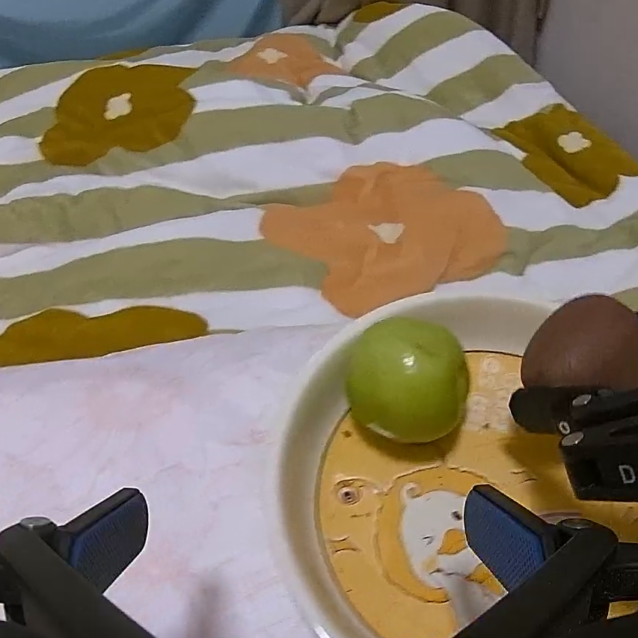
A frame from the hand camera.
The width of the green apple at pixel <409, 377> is 0.05 metres.
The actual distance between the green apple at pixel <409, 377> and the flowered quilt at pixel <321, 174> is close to 0.52 metres.
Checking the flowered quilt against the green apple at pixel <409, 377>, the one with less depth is the green apple.
